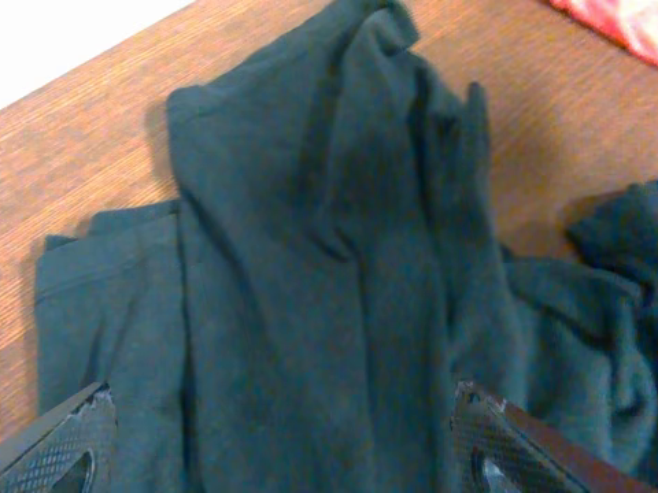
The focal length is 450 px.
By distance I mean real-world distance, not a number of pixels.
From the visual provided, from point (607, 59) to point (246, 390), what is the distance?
0.350 m

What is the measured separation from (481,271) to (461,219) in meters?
0.031

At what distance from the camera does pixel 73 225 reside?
254mm

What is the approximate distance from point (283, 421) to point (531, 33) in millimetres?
333

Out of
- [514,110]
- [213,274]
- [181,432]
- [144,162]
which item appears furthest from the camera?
[514,110]

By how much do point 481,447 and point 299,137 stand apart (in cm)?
23.6

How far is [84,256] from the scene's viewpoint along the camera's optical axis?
0.776ft

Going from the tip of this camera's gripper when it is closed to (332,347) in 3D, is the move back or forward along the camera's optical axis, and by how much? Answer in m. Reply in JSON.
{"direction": "forward", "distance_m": 0.139}

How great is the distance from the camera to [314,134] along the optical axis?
289 millimetres

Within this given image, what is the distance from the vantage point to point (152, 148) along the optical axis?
28.1 centimetres

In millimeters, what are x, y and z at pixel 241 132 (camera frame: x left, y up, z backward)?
(56, 73, -281)

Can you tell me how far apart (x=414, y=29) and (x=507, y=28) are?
3.24 inches

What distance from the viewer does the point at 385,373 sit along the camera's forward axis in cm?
23.0

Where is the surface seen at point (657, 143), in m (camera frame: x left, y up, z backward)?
(-0.221, 0.070, -0.320)

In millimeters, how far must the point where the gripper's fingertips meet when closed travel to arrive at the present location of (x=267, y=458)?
140

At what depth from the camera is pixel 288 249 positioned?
9.95 inches

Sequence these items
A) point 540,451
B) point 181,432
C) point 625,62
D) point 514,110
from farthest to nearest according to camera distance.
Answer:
1. point 625,62
2. point 514,110
3. point 181,432
4. point 540,451

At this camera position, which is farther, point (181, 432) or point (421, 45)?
point (421, 45)

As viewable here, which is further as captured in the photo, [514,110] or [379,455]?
[514,110]

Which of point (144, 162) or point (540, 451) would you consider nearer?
point (540, 451)

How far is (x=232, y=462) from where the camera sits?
211mm

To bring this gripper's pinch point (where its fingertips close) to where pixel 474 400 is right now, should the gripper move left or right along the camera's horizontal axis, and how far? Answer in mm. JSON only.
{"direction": "right", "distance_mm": 38}

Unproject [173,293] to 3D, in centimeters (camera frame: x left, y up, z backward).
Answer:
(8.7, -2.6, -24.0)

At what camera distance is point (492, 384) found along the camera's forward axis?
231 millimetres

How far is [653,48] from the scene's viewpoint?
1.142 feet

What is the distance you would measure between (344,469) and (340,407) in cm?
2.8

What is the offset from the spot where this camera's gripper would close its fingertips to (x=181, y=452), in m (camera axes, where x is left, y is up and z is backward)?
(0.060, -0.065, -0.111)
